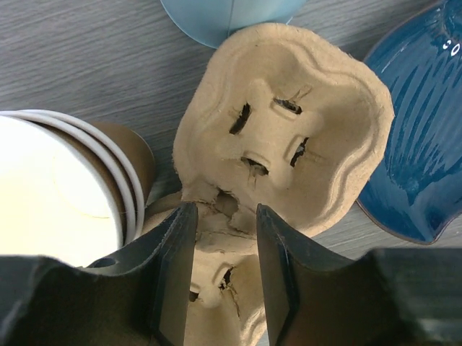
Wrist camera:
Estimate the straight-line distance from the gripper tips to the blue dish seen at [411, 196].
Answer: 6.1 inches
